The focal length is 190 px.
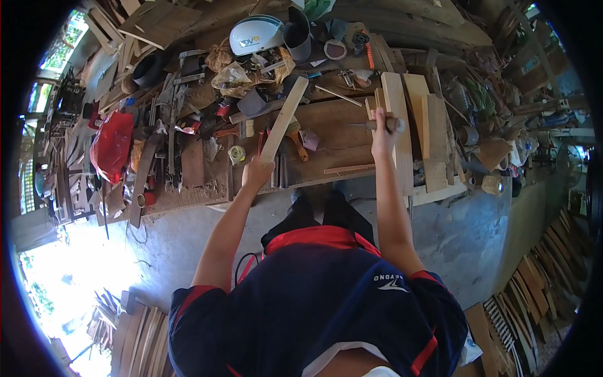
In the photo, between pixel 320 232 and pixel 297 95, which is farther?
pixel 297 95

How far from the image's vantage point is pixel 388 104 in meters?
0.604

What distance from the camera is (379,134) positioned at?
41.2 cm

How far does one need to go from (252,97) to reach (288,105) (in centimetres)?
17.4

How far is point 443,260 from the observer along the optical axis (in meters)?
1.393

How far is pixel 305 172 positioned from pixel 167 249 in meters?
1.744

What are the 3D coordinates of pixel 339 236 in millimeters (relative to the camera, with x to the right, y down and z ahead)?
(85, 103, 465)

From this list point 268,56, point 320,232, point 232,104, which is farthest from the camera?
point 232,104

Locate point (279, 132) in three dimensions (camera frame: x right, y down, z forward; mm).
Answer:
(-84, -200, 598)

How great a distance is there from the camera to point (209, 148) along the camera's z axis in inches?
29.50

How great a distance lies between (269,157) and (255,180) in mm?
95

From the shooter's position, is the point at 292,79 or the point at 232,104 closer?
the point at 292,79

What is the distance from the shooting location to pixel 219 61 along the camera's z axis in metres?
0.602

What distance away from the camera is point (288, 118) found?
0.602 metres

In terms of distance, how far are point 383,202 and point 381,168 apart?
0.080m

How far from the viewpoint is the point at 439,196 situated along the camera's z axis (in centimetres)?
134.5

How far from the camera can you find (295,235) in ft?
1.659

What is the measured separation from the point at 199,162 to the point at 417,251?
169.4cm

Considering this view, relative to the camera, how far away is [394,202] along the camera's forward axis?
40.7cm

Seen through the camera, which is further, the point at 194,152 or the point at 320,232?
the point at 194,152

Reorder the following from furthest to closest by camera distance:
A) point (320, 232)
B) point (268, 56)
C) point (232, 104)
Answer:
point (232, 104)
point (268, 56)
point (320, 232)

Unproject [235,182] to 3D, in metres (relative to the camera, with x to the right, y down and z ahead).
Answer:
(-0.290, -0.051, 0.763)

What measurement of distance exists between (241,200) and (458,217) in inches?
73.08
